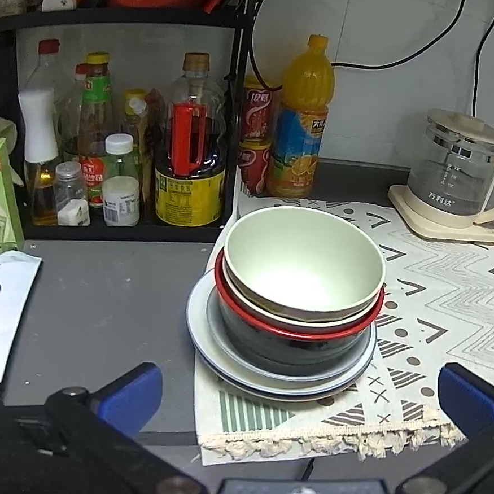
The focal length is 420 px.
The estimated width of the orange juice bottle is 7 centimetres.
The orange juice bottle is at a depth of 60 centimetres.
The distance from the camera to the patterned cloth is 58 centimetres.
